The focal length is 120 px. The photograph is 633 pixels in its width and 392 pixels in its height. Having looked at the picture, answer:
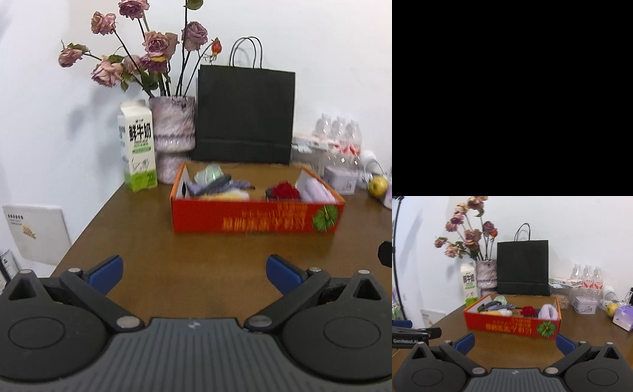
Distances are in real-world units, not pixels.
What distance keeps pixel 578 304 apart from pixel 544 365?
0.361 meters

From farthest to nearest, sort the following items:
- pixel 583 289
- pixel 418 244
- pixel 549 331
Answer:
1. pixel 418 244
2. pixel 583 289
3. pixel 549 331

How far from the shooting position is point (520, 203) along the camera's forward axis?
573mm

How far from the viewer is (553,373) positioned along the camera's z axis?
0.164ft

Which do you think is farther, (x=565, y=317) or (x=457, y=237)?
(x=457, y=237)

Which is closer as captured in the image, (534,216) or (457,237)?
(534,216)

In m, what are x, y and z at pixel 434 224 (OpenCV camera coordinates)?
(-0.633, -0.576, 0.750)

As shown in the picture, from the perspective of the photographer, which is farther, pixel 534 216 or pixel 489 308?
pixel 534 216

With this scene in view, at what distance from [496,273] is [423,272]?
786 mm

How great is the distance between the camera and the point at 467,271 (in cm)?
60.0

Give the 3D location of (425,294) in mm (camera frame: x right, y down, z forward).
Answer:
(-813, -19, 960)

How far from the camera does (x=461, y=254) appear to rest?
573 mm

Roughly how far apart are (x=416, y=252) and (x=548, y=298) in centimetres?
120.3

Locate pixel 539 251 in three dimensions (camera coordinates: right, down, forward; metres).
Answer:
(0.116, -0.190, 0.519)

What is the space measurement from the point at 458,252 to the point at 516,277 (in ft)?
1.056

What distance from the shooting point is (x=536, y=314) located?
42.3 cm

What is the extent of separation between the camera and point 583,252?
56.0cm

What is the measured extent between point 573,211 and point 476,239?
1.733 feet

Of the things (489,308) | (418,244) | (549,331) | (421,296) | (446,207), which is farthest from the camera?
(421,296)

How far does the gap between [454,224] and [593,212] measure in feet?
2.442

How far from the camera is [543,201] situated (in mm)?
535

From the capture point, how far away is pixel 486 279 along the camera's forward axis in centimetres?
61.8

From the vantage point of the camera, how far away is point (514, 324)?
37.1 cm
